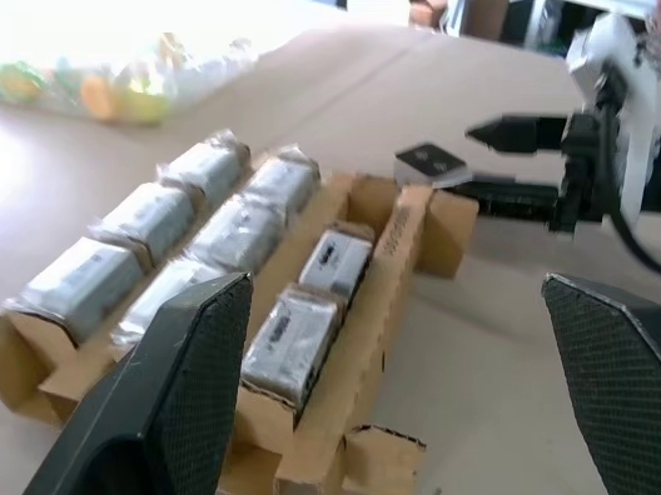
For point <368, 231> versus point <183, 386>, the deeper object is point <368, 231>.
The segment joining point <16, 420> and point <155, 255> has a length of 88 millimeters.
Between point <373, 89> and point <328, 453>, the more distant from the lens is point <373, 89>.
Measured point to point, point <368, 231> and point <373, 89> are 303 millimeters apart.
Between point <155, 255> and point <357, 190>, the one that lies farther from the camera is point <357, 190>.
